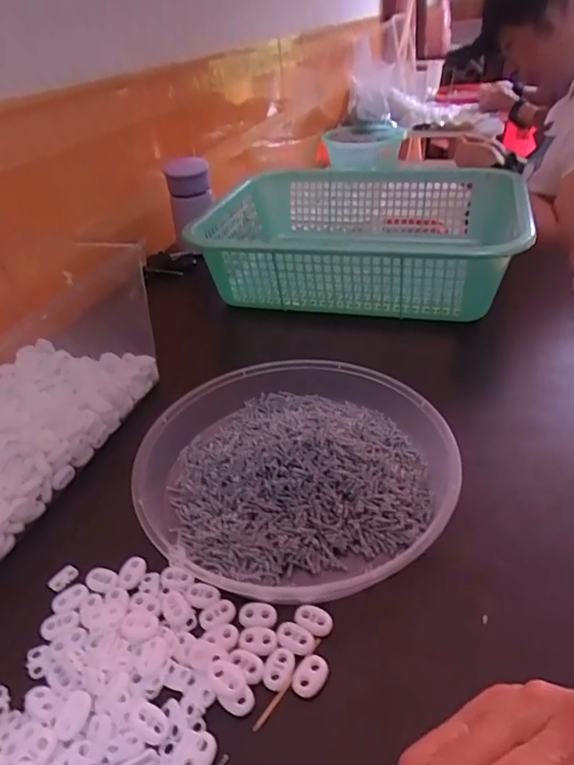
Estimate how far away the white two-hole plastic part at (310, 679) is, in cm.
28.3
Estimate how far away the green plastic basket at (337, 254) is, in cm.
67.2
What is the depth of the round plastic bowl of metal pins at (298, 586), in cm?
39.3
